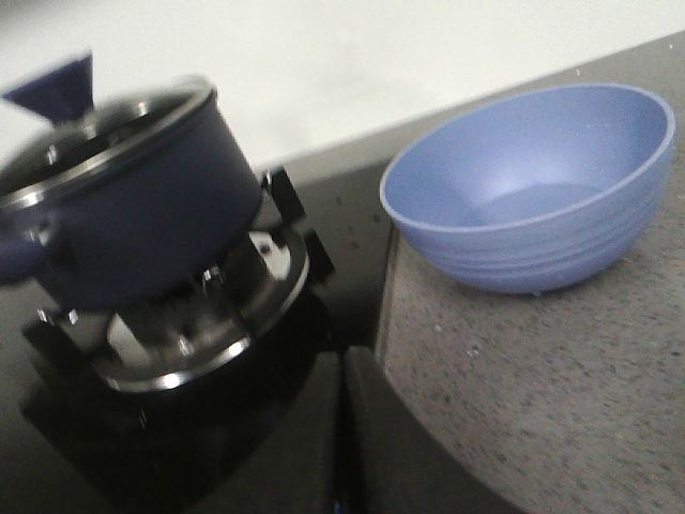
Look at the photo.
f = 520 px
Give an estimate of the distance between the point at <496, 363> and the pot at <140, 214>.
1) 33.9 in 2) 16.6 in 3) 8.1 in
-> 3) 8.1 in
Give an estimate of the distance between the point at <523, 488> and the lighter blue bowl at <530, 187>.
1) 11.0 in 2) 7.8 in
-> 2) 7.8 in
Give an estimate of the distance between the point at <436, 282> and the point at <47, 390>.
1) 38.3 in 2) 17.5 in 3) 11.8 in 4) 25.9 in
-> 3) 11.8 in
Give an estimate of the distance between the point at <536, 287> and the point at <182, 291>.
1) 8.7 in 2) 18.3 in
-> 1) 8.7 in
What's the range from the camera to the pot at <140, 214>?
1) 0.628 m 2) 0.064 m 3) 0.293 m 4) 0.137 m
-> 3) 0.293 m
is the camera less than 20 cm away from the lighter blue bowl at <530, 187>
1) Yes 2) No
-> 2) No
